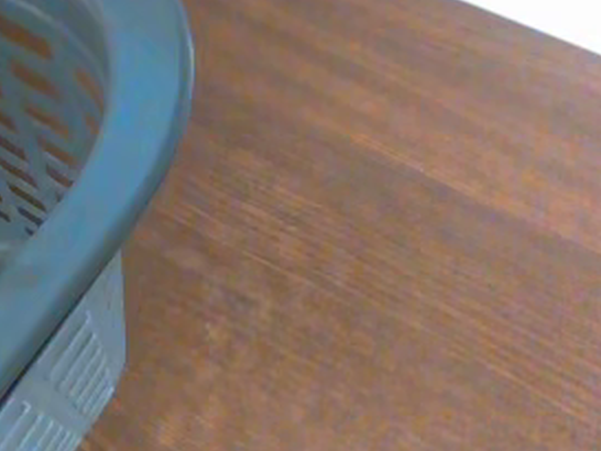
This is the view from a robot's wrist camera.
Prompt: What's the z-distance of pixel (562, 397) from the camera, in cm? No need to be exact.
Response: 44

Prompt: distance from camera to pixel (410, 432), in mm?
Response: 420

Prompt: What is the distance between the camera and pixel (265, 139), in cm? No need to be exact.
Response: 50

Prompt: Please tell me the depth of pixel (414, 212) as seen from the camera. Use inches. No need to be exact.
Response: 19

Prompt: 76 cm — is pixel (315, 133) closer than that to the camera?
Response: yes

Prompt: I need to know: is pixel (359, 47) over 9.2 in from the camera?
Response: yes

